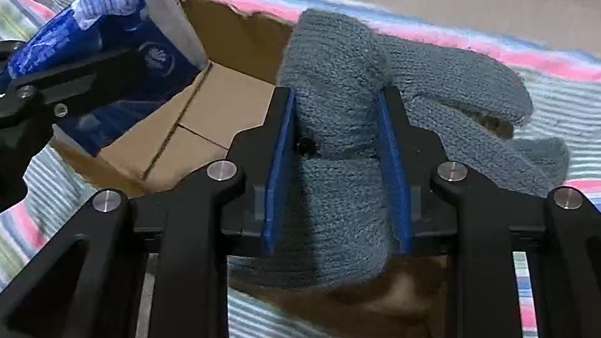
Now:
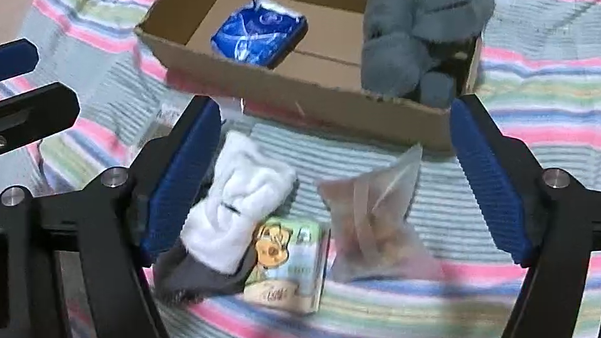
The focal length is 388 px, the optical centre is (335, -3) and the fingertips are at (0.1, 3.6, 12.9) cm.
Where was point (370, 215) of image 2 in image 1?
out of view
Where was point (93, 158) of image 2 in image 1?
[19, 248]
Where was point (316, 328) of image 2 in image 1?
out of view
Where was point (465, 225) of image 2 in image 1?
out of view
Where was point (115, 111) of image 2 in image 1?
[39, 202]
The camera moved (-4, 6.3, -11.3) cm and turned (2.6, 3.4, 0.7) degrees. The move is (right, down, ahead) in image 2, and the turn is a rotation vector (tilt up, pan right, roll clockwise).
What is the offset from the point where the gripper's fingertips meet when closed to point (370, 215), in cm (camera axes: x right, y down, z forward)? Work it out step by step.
Match in image 1: out of view, so can't triangulate
Depth by eye ≈ 19.0 cm
Right of the camera ≈ 1.9 cm
Down from the camera ≈ 12.1 cm
From the fingertips = (right, down, depth) - fingertips = (1.9, 12.1, 19.0) - (0.1, 3.6, 12.9) = (1.8, 8.5, 6.1) cm
Is that point where the fingertips would close? no
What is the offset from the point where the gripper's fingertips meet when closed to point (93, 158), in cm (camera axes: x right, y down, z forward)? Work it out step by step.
Match in image 1: (19, 248)
Lens distortion: too large to triangulate
Depth by eye ≈ 25.6 cm
Right of the camera ≈ -20.1 cm
Down from the camera ≈ 13.4 cm
From the fingertips = (right, down, depth) - fingertips = (-20.1, 13.4, 25.6) - (0.1, 3.6, 12.9) = (-20.2, 9.8, 12.7) cm
Is that point where the fingertips would close? no
